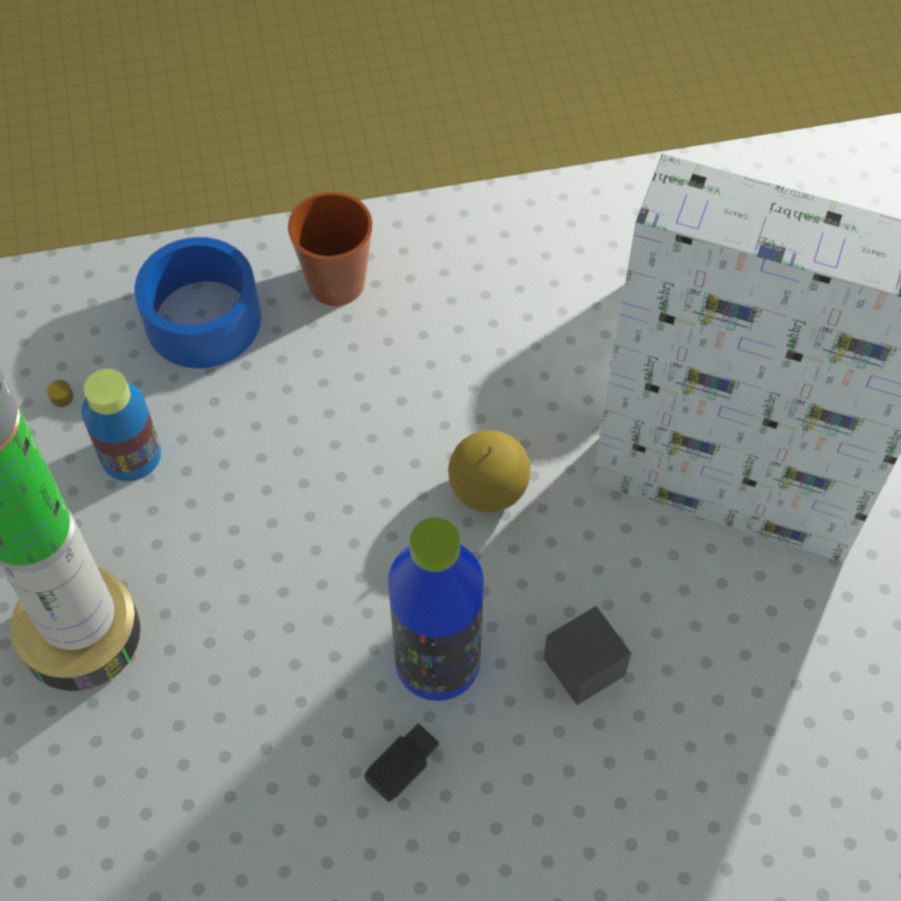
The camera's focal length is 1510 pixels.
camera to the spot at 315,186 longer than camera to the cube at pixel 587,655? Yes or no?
yes
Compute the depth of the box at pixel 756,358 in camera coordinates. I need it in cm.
93.1 cm
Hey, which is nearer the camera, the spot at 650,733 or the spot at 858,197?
the spot at 650,733
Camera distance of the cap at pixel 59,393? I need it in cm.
116.2 cm
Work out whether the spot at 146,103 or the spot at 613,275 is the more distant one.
the spot at 146,103
